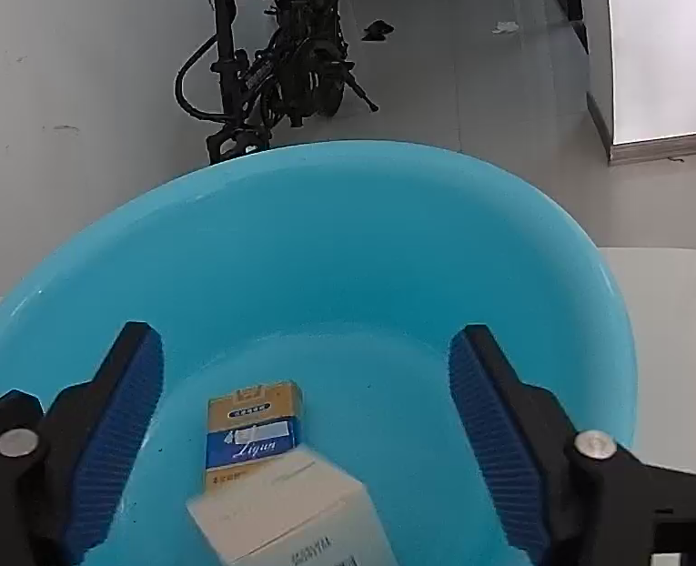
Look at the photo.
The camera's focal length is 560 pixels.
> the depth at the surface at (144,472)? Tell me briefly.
Around 12.2 in.
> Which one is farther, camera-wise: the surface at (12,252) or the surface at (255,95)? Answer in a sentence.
The farther one is the surface at (255,95).
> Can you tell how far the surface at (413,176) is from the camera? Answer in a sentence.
The surface at (413,176) sits about 11.2 in away.
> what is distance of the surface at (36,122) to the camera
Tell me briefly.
Depth: 41.3 in.
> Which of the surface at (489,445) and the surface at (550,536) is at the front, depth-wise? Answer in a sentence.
I'd say the surface at (550,536).
